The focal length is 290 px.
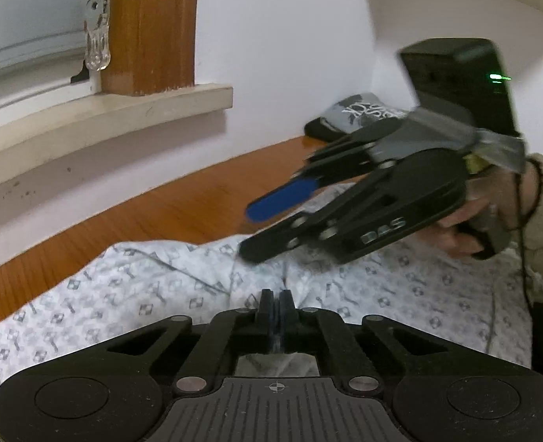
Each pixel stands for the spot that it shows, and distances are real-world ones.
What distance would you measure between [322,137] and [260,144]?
0.140m

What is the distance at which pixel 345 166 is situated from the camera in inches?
8.49

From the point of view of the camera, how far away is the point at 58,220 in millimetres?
246

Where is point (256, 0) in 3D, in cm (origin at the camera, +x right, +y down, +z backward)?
(-2.2, -30.6, -32.5)

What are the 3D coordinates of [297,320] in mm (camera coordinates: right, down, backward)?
(10, 39, -110)

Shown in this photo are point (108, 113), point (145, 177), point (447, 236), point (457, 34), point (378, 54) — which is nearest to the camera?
point (447, 236)

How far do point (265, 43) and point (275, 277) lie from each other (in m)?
0.348

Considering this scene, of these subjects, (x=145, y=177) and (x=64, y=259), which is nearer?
(x=64, y=259)

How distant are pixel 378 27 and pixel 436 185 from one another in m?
0.728

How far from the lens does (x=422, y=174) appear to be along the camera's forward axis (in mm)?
144

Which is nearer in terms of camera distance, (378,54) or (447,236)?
(447,236)

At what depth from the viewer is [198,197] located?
1.075ft

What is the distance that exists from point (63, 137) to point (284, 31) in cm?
36.2

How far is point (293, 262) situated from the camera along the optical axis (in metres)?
0.219

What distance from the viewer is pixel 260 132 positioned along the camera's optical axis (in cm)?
45.4

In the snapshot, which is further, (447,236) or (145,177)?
(145,177)

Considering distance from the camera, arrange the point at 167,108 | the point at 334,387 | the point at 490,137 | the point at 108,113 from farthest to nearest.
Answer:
the point at 167,108
the point at 108,113
the point at 490,137
the point at 334,387

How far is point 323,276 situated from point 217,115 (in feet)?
0.868

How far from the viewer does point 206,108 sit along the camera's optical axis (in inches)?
12.13

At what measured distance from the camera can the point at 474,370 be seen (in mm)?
53

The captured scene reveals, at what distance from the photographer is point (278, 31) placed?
15.20 inches

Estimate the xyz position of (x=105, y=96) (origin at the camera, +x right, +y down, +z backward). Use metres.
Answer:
(-0.193, -0.145, -0.280)

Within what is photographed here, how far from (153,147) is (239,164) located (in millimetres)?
134
